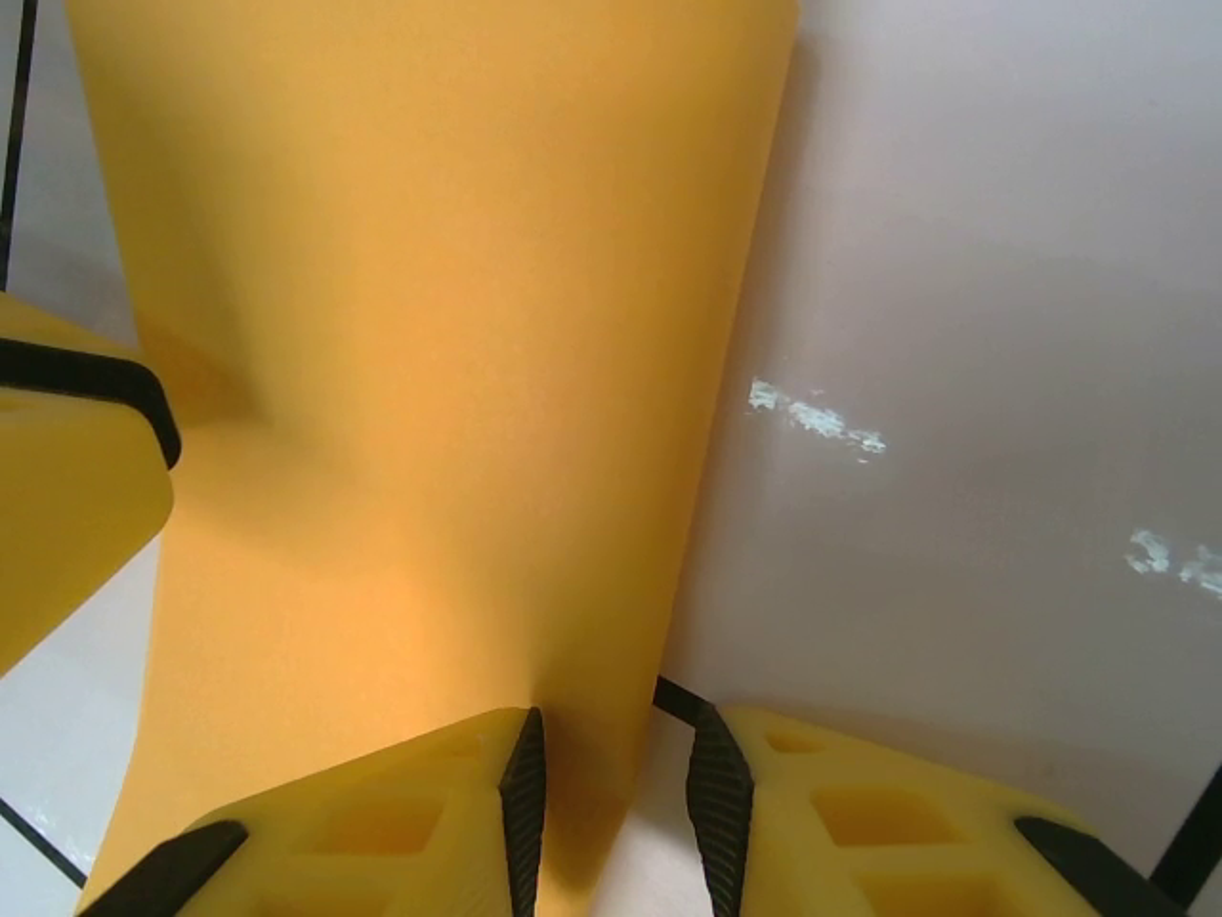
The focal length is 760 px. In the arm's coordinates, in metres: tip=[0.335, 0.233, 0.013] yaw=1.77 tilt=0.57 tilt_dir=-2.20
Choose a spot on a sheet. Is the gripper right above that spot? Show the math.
Sheet: pixel (440, 383)
Going straight down, the gripper lands at: (632, 739)
Error right in the image ~ -0.025 m
Error up in the image ~ 0.046 m
Image right, in the arm's axes = (cos(yaw), sin(yaw)) = (cos(1.77), sin(1.77)) = (-0.198, 0.980)
Image up, in the arm's axes = (-sin(yaw), cos(yaw)) = (-0.980, -0.198)
Move = error right * image right + error up * image up = -0.025 * (-0.198, 0.980) + 0.046 * (-0.980, -0.198) = (-0.040, -0.034) m
Target = tip + move = (0.335, 0.233) + (-0.040, -0.034) = (0.295, 0.199) m
Length of the move = sqrt((-0.040)**2 + (-0.034)**2) = 0.052 m
Lined up (within 0.02 m)? 0.052 >= 0.02, so no
